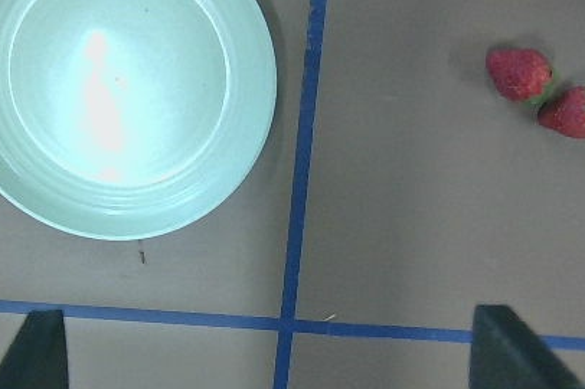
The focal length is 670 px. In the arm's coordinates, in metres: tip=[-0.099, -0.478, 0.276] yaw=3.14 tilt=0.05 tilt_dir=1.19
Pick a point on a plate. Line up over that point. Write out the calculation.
Plate: at (110, 55)
Where the gripper would land: (255, 115)
Offset right in the image ~ -0.088 m
Offset up in the image ~ 0.036 m
Image right, in the arm's axes = (cos(yaw), sin(yaw)) = (cos(3.14), sin(3.14)) = (-1.000, 0.002)
Image up, in the arm's axes = (-sin(yaw), cos(yaw)) = (-0.002, -1.000)
Move = offset right * image right + offset up * image up = -0.088 * (-1.000, 0.002) + 0.036 * (-0.002, -1.000) = (0.088, -0.036) m
Target = tip + move = (-0.099, -0.478) + (0.088, -0.036) = (-0.011, -0.514) m
Length of the move = sqrt(0.088**2 + (-0.036)**2) = 0.095 m
Lined up before moving (within 0.02 m)? 0.095 >= 0.02, so no
